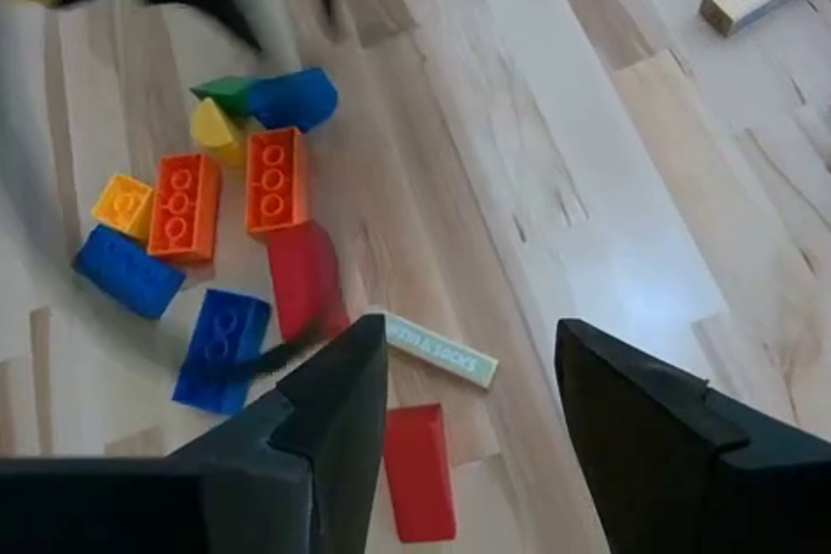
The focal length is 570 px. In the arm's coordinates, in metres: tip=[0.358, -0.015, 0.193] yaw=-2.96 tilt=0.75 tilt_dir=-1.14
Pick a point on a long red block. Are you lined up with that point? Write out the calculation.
Long red block: at (418, 469)
Where the gripper would land if lowered vertically: (528, 415)
Offset right in the picture ≈ -0.055 m
Offset up in the picture ≈ -0.026 m
Picture right, in the arm's axes = (cos(yaw), sin(yaw)) = (cos(-2.96), sin(-2.96)) = (-0.984, -0.181)
Picture up, in the arm's axes = (-sin(yaw), cos(yaw)) = (0.181, -0.984)
Move = offset right · picture right + offset up · picture up = -0.055 · (-0.984, -0.181) + (-0.026) · (0.181, -0.984) = (0.049, 0.036) m
Target = tip + move = (0.358, -0.015) + (0.049, 0.036) = (0.407, 0.021) m
Distance to move = √(0.049² + 0.036²) = 0.061 m
Lined up (within 0.02 m)? 0.061 ≥ 0.02, so no
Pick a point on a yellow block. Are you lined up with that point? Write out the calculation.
Yellow block: at (123, 210)
Where the gripper would land if lowered vertically: (528, 415)
Offset right in the picture ≈ -0.238 m
Offset up in the picture ≈ 0.122 m
Picture right, in the arm's axes = (cos(yaw), sin(yaw)) = (cos(-2.96), sin(-2.96)) = (-0.984, -0.181)
Picture up, in the arm's axes = (-sin(yaw), cos(yaw)) = (0.181, -0.984)
Move = offset right · picture right + offset up · picture up = -0.238 · (-0.984, -0.181) + 0.122 · (0.181, -0.984) = (0.256, -0.077) m
Target = tip + move = (0.358, -0.015) + (0.256, -0.077) = (0.614, -0.092) m
Distance to move = √(0.256² + (-0.077)²) = 0.267 m
Lined up (within 0.02 m)? 0.267 ≥ 0.02, so no
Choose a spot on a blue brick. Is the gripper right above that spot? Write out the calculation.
Blue brick: at (138, 280)
Where the gripper would land if lowered vertically: (528, 415)
Offset right in the picture ≈ -0.220 m
Offset up in the picture ≈ 0.076 m
Picture right, in the arm's axes = (cos(yaw), sin(yaw)) = (cos(-2.96), sin(-2.96)) = (-0.984, -0.181)
Picture up, in the arm's axes = (-sin(yaw), cos(yaw)) = (0.181, -0.984)
Move = offset right · picture right + offset up · picture up = -0.220 · (-0.984, -0.181) + 0.076 · (0.181, -0.984) = (0.230, -0.035) m
Target = tip + move = (0.358, -0.015) + (0.230, -0.035) = (0.588, -0.050) m
Distance to move = √(0.230² + (-0.035)²) = 0.233 m
Lined up (within 0.02 m)? 0.233 ≥ 0.02, so no
